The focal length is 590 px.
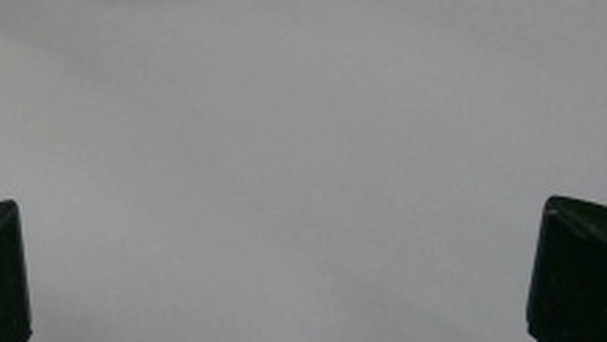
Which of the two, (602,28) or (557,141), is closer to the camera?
(557,141)

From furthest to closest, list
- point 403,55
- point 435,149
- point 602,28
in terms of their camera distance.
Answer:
point 602,28, point 403,55, point 435,149

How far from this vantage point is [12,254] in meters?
0.081

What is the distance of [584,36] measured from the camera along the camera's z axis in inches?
12.05

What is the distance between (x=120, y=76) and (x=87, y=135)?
34 millimetres

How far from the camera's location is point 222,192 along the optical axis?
0.172 meters

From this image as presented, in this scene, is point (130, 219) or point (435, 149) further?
point (435, 149)

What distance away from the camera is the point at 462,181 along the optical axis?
20.2 centimetres

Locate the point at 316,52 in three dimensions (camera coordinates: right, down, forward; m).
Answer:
(0.005, -0.048, 0.242)

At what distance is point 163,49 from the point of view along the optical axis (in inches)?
8.62

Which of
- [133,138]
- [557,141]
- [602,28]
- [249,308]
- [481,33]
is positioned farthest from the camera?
[602,28]

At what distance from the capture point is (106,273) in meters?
0.142

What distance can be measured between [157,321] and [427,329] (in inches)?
2.70

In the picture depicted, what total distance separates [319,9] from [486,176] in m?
0.112

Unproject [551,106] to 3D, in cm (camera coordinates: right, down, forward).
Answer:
(9.9, -2.6, 25.1)

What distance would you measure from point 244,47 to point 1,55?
0.299 feet

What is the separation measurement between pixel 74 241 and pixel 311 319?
0.211 ft

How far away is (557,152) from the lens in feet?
0.748

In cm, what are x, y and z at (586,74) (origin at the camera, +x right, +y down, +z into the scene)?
(12.4, -4.3, 27.9)

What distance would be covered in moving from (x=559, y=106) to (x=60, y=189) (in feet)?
0.649

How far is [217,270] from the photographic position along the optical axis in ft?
0.496

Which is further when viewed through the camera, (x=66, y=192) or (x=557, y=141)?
(x=557, y=141)

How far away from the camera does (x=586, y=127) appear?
24.4 cm
